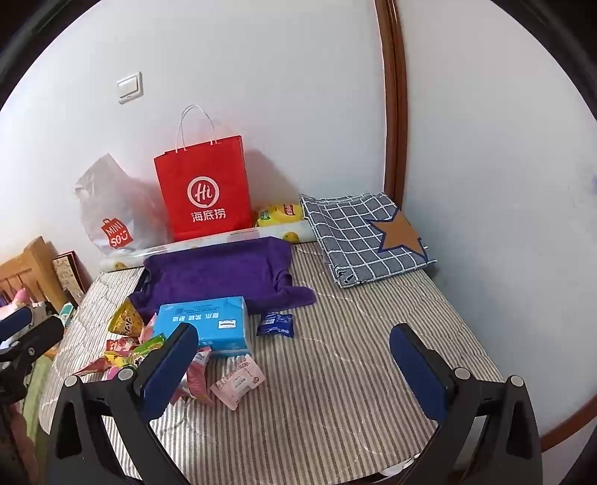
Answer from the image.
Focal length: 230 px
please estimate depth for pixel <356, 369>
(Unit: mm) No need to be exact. 306 millimetres
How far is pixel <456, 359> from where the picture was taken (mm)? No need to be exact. 286 millimetres
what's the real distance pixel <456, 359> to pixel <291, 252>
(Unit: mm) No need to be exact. 438 millimetres
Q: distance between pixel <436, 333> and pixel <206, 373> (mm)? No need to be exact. 392 millimetres
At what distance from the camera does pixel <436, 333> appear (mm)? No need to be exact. 338 millimetres
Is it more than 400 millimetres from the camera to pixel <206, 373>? no
